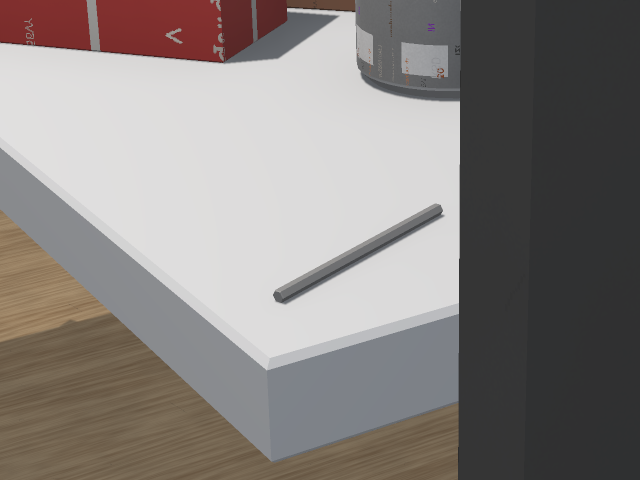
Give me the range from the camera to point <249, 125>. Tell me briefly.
About 547 mm from the camera.

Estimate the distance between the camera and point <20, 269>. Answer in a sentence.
The depth is 2031 mm.

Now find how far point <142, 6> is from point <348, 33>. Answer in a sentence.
My estimate is 89 mm.

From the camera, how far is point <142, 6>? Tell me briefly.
Roughly 621 mm.

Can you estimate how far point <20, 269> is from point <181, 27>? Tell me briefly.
About 1458 mm.

